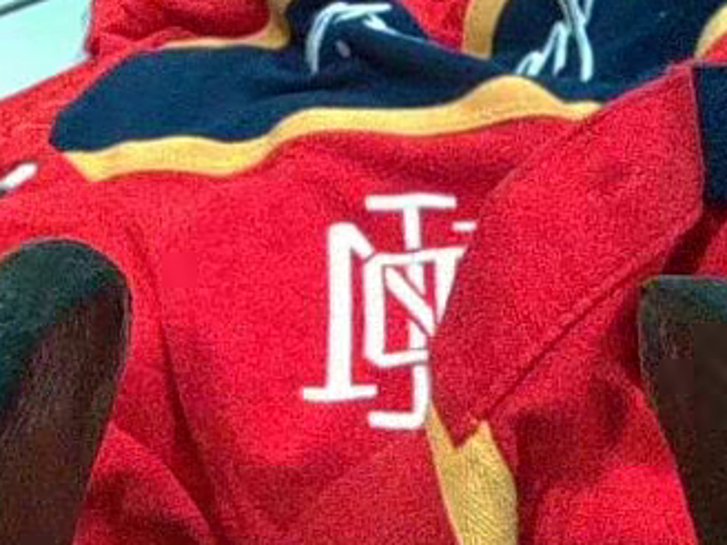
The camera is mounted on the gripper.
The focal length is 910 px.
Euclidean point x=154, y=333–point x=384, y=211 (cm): 7.9
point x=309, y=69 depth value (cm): 35.2
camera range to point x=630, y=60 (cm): 31.9
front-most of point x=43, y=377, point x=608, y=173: point x=43, y=377
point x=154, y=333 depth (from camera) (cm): 25.6
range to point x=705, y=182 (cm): 25.1
